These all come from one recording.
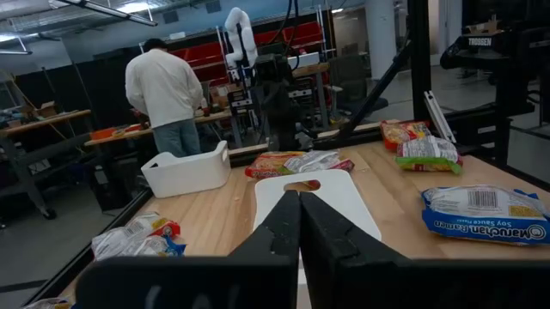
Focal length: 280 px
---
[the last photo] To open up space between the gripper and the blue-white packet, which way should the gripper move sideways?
left

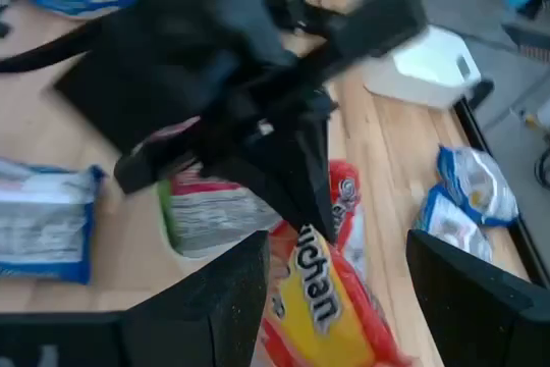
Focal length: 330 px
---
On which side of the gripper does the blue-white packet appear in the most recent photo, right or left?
left

